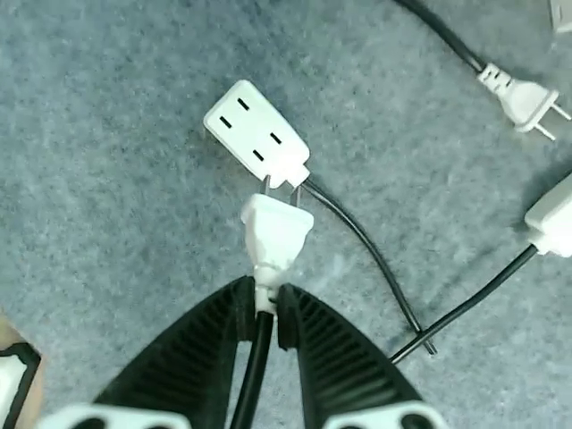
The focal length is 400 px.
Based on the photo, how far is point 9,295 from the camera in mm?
223

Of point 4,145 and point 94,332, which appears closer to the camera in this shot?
point 4,145

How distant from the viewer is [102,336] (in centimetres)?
22.9

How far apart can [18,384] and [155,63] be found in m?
0.191

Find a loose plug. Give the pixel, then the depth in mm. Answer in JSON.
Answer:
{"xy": [523, 99], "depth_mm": 203}

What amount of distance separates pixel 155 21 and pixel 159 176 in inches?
2.98

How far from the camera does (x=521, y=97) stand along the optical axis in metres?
0.203

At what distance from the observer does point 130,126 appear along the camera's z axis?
8.16 inches

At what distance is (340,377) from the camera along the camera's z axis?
87 millimetres

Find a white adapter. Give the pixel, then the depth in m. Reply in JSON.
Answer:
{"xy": [556, 215], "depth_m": 0.206}

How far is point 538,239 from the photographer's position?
0.214 metres

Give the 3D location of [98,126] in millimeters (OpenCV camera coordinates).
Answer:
(-101, -45, 207)

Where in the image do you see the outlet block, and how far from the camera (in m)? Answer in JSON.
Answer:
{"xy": [256, 134], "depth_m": 0.191}

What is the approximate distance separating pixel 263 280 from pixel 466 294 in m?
0.150

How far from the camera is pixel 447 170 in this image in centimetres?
21.8

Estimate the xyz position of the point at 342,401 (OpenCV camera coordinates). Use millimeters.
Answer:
(9, 37, 81)

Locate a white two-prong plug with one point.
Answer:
(275, 231)

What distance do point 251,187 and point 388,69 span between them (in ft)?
0.306

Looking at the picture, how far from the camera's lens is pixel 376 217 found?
22.2 cm

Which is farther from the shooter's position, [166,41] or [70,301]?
[70,301]

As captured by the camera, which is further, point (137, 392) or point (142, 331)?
point (142, 331)
